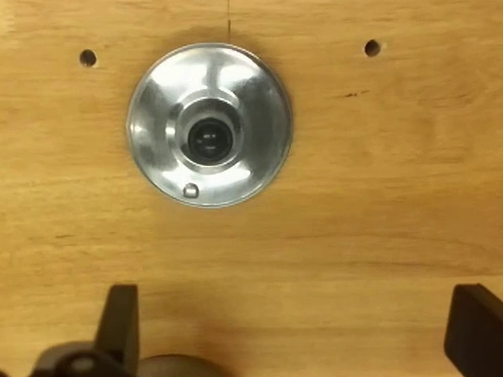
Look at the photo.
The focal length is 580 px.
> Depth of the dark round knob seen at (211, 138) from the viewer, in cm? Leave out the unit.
31.9
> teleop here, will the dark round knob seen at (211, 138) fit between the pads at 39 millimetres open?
Yes.
